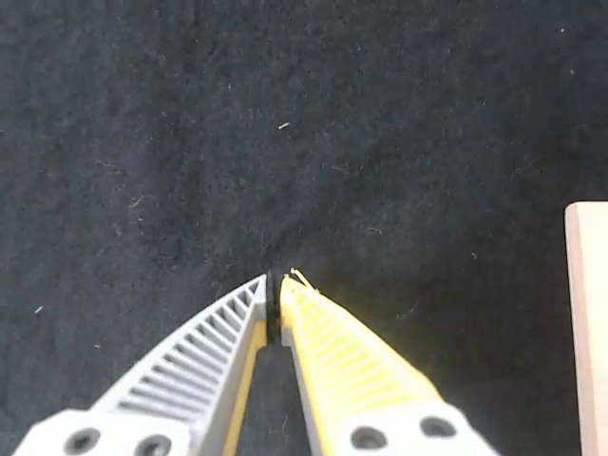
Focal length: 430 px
### What's the z-distance of the point at (512, 360) from the camera? [mm]
142mm

### Tell me how far it is between the point at (574, 288) and the point at (564, 208). [mm]
27mm

### How far back from the lens is the point at (129, 312)? [mm]
154mm

### How far does the point at (564, 208) lie from the point of view of this shot? [mm]
149mm

